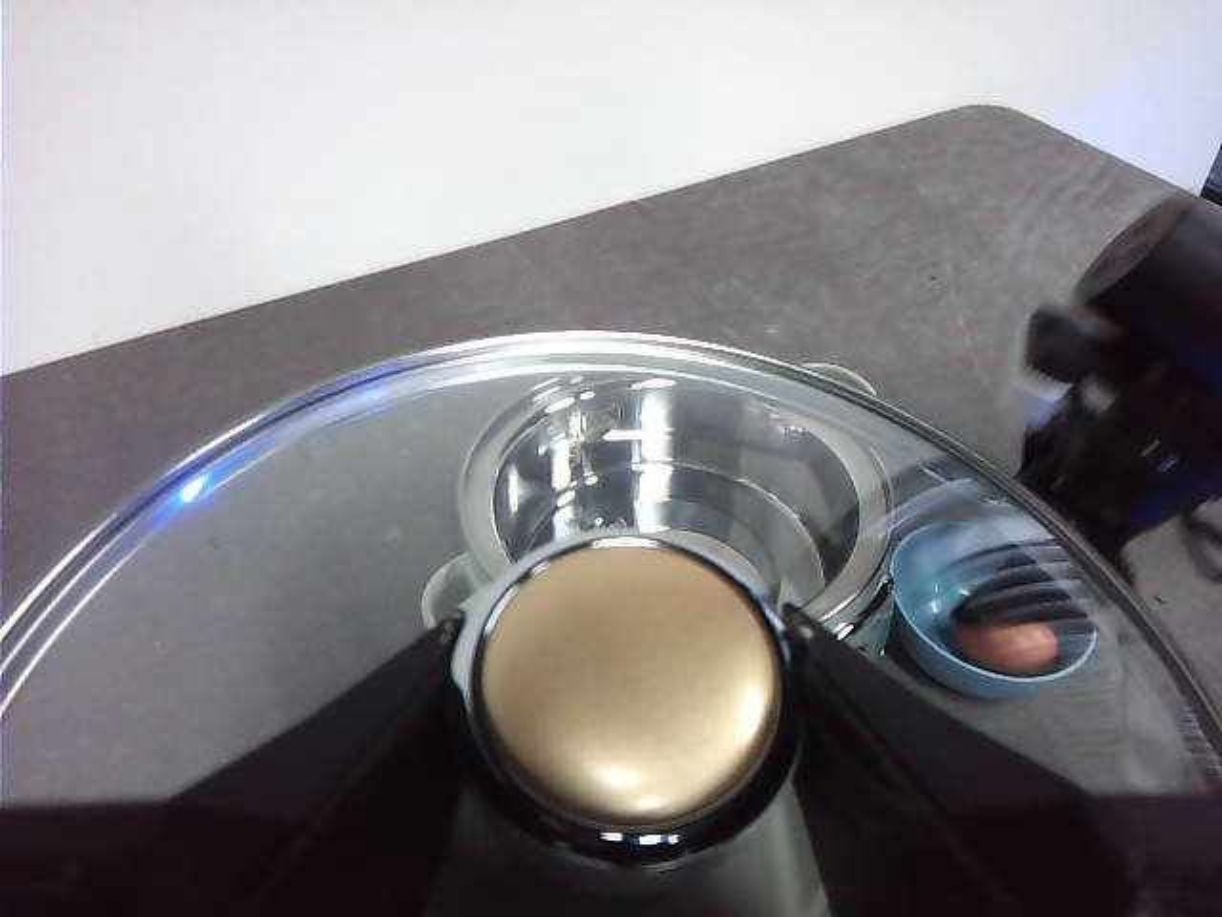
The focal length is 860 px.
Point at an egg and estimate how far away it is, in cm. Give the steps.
Pixel: (1011, 644)
Edges: (963, 649), (1058, 646)
Size in pixels = √((1058 − 963)² + (649 − 646)²) = 95 px
Real size ≈ 5.2 cm
Depth = focal length × real size ÷ size in pixels = 860 × 5.2 ÷ 95 = 47.1 cm
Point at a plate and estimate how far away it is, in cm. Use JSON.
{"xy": [934, 640], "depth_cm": 50.5}
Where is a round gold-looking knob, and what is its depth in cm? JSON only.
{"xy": [629, 684], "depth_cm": 9.9}
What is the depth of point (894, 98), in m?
1.072
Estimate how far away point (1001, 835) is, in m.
0.067
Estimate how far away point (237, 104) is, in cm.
72.1
